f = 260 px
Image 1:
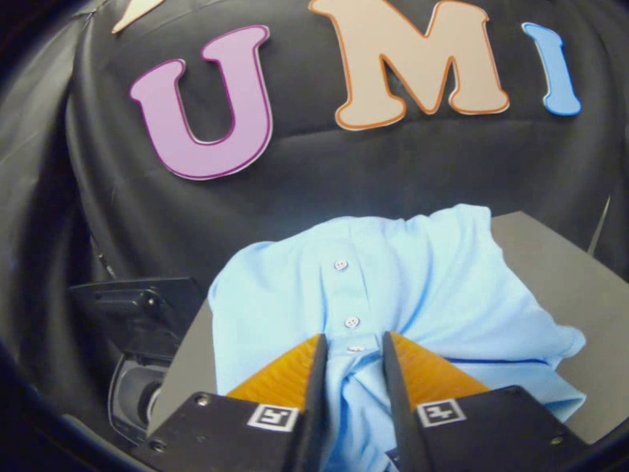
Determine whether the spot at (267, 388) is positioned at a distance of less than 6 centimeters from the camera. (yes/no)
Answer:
No
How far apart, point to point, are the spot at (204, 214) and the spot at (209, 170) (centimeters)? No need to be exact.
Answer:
10 centimeters
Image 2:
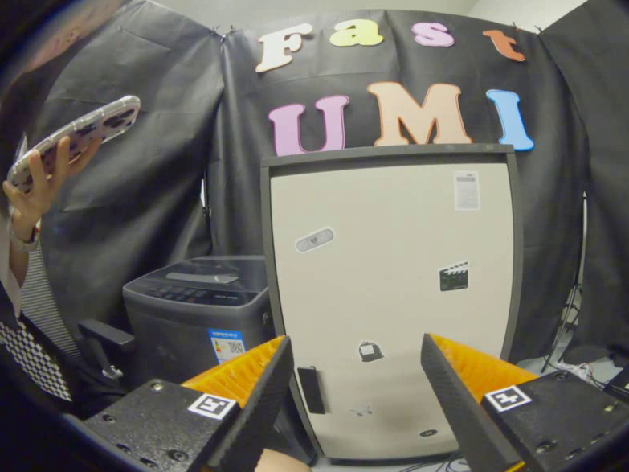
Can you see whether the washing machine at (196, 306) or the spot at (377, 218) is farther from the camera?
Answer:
The washing machine at (196, 306)
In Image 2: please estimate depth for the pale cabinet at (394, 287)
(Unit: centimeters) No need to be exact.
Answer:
28 centimeters
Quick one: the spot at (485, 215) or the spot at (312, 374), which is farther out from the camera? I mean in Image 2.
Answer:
The spot at (312, 374)
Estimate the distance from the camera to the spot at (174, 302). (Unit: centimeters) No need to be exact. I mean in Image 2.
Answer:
41 centimeters
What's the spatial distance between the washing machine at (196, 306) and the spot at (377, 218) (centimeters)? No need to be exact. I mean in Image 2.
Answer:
33 centimeters
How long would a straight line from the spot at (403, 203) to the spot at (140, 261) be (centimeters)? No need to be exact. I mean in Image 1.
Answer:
66 centimeters
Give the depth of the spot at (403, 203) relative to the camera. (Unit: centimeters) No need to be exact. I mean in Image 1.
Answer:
45 centimeters
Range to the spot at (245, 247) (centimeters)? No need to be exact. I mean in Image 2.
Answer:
98 centimeters
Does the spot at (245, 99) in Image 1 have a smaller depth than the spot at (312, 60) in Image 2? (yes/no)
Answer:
Yes
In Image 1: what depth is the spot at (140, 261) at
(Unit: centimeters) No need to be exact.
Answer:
59 centimeters
